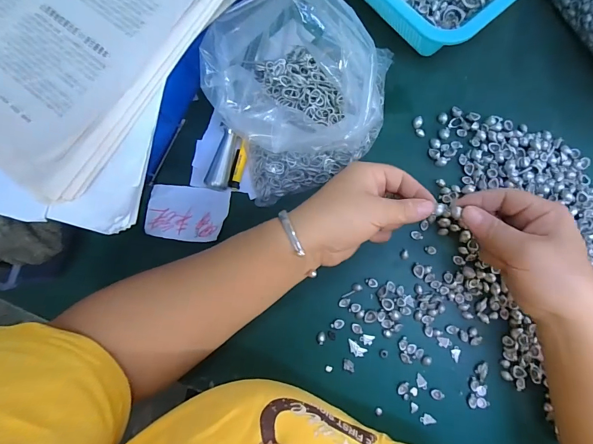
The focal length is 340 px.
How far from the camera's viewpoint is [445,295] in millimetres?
313

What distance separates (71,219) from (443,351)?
12.70 inches

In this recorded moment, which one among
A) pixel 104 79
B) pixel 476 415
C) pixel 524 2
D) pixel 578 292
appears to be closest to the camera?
pixel 578 292

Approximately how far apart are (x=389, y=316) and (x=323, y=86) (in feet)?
0.74

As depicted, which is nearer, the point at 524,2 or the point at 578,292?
the point at 578,292

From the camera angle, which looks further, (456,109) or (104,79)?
(456,109)

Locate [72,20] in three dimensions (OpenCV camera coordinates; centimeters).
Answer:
(-16.3, -15.0, 26.2)

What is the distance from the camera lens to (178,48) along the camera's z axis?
25.3 cm

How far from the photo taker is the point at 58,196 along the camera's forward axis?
0.848 ft

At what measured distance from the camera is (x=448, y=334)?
310mm

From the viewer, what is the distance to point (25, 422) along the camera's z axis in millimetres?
176

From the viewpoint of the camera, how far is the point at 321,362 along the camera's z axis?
322 millimetres

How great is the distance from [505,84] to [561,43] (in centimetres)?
8.9

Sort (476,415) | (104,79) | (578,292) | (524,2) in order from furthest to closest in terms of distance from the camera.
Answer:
(524,2) → (476,415) → (104,79) → (578,292)

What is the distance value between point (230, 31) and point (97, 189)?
0.554 feet

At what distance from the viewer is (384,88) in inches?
13.13

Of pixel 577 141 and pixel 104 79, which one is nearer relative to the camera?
pixel 104 79

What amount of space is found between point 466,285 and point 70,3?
402 millimetres

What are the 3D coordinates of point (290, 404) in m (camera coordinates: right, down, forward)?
(-0.002, 0.115, 0.228)

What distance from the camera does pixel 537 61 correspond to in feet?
1.13

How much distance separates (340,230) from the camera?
0.805 ft

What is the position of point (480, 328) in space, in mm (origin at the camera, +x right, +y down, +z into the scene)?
(174, 99, 308)

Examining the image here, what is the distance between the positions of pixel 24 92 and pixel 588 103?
1.682ft
